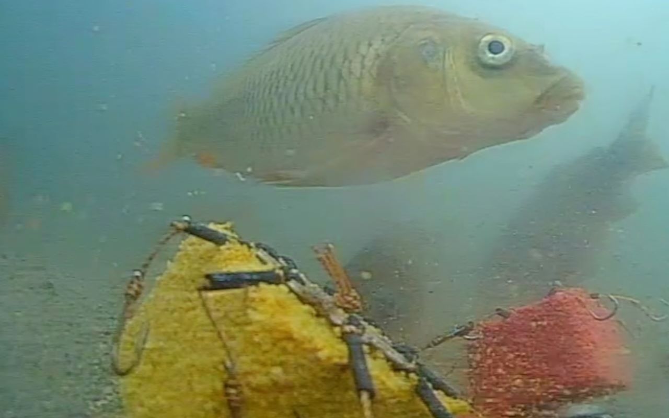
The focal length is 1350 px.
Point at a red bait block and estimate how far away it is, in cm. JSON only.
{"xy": [547, 356], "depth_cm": 50.6}
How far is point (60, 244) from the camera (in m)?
0.543
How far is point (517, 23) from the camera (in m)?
0.572
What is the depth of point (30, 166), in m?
0.549
